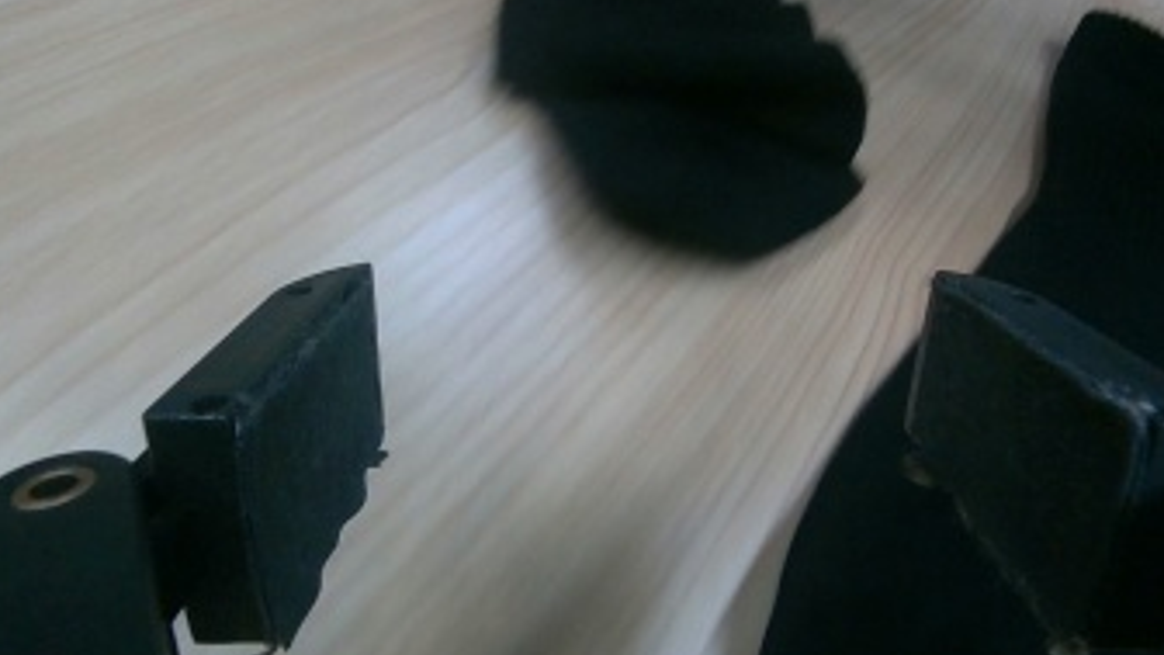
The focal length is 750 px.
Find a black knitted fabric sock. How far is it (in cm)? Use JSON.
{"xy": [687, 88], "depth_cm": 19.2}
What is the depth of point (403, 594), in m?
0.122
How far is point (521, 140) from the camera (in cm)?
18.3
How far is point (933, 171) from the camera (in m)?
0.210
